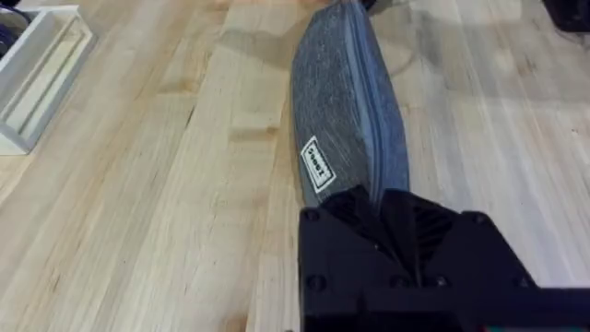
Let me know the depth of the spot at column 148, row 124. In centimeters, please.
33.0 cm.
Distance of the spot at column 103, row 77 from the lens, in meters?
0.376 m.
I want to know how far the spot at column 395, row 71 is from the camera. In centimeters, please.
34.7 cm.
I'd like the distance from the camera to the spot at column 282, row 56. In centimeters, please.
37.4 cm.
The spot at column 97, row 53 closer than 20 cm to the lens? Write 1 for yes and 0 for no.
0
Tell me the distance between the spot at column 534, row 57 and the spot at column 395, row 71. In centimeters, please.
14.3 cm.
